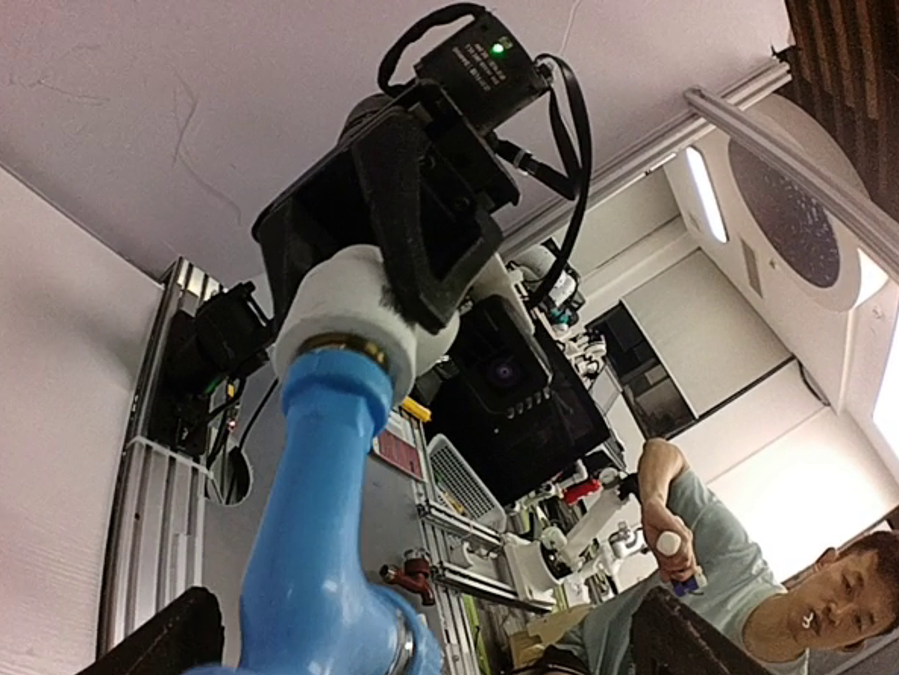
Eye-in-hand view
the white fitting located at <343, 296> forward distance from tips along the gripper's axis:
0.057 m
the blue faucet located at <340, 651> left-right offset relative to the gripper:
left: 0.015 m
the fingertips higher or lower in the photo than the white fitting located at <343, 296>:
lower
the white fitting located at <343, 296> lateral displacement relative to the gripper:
left: 0.023 m
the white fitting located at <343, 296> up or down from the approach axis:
up
